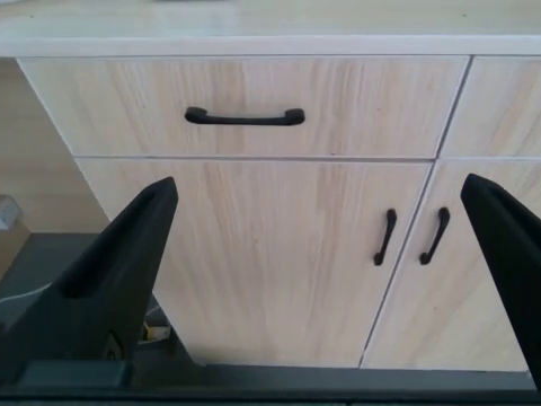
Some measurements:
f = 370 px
What's the depth to the drawer at x=245, y=116?
[a] 422 mm [b] 850 mm
Answer: a
Let me check the distance from the drawer at x=245, y=116 to the point at x=12, y=306.
[a] 601 mm [b] 1750 mm [c] 1225 mm [d] 858 mm
Answer: c
Estimate how far the point at x=528, y=272 lies from the point at x=47, y=232 in the physical scene.
[a] 884 mm [b] 5219 mm [c] 1598 mm [d] 2888 mm
Answer: c
Need the camera-distance difference: the point at x=36, y=185 minus the point at x=443, y=222.
[a] 445 mm [b] 172 mm [c] 714 mm [d] 277 mm
Answer: c
How far apart are the point at x=443, y=222 and the point at x=202, y=368 in real space, point to point?
[a] 1291 mm [b] 829 mm [c] 341 mm [d] 532 mm
Answer: b
which one is more distant the point at x=202, y=368 or the point at x=47, y=232
[a] the point at x=47, y=232 [b] the point at x=202, y=368
Answer: a
Estimate the distance between the camera and the point at x=528, y=272.
[a] 84 mm [b] 182 mm
Answer: a
